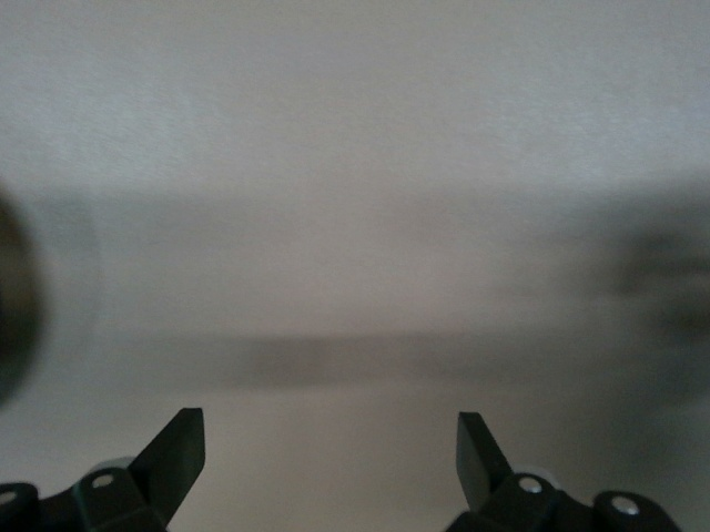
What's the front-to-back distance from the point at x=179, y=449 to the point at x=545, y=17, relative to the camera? Roughly 8.3 cm
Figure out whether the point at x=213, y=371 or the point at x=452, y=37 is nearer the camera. The point at x=452, y=37
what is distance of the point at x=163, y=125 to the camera Roughly 22.1 cm
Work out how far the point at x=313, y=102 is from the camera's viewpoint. Roughly 22.0 cm
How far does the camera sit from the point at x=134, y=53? Roughly 21.4 cm
